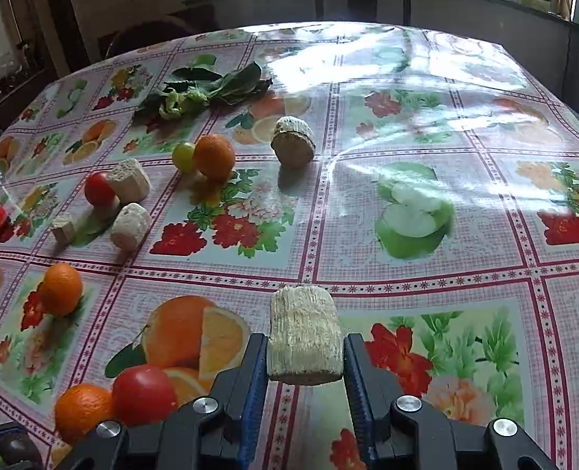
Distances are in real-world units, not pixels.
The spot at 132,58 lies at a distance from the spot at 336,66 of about 344 millimeters.
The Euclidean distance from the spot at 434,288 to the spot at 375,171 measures 105 millimeters.
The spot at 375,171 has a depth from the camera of 228 millimeters.
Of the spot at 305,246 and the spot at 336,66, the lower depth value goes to the spot at 305,246.
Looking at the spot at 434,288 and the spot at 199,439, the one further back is the spot at 434,288.
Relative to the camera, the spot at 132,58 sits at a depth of 443 millimeters.
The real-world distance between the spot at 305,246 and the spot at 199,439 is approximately 142 millimeters.
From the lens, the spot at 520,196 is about 170 millimeters away.
